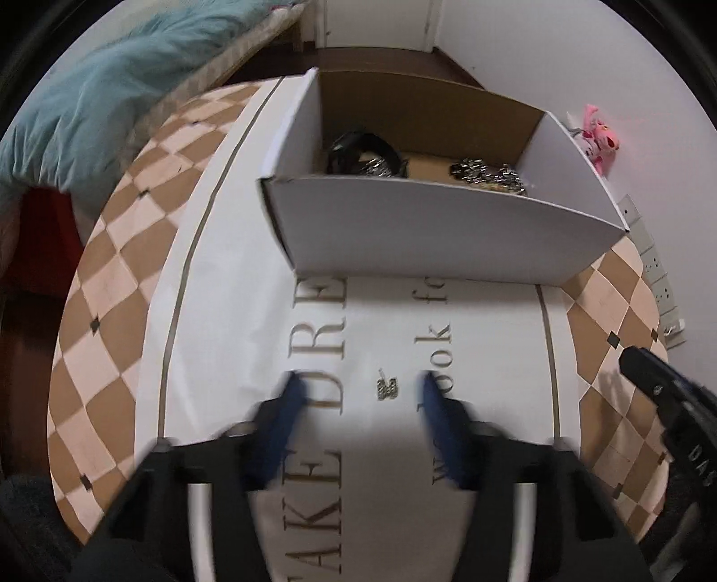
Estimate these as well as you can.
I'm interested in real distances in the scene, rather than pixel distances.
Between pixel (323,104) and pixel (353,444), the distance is 20.8 centimetres.
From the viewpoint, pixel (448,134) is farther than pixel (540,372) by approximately 4.2 centimetres.
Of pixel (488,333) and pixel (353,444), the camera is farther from pixel (488,333).
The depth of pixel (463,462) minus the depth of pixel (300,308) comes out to -7.1 centimetres.
